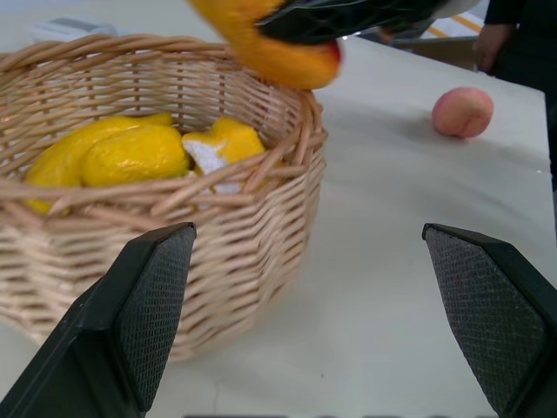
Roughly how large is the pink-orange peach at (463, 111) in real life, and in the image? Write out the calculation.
True size ≈ 5.9 cm
Edges: (463, 87), (463, 138)
Size in pixels = 138 − 87 = 51 px
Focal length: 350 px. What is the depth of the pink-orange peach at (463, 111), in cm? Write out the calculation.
Depth = focal length × true size ÷ size in pixels = 350 × 5.9 ÷ 51 = 40.5 cm
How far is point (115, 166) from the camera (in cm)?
22.4
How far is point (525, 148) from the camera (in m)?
0.423
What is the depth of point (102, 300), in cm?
6.2
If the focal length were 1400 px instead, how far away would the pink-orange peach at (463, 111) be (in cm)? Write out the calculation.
Depth = focal length × true size ÷ size in pixels = 1400 × 5.9 ÷ 51 = 162.0 cm
